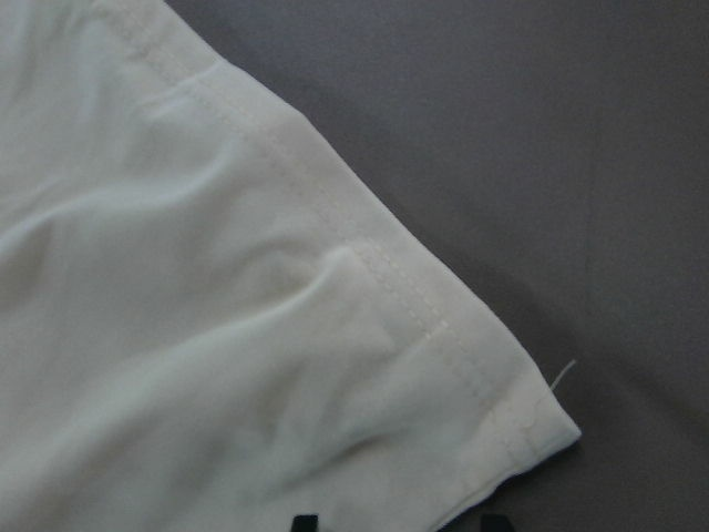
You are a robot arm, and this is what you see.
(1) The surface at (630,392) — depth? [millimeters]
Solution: 148 millimeters
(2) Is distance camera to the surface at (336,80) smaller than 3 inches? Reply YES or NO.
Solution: NO
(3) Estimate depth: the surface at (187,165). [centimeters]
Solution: 17.2 centimeters
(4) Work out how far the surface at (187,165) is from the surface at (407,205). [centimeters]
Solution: 7.5 centimeters
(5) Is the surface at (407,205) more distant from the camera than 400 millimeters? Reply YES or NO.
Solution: NO
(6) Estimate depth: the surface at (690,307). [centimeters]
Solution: 14.9 centimeters
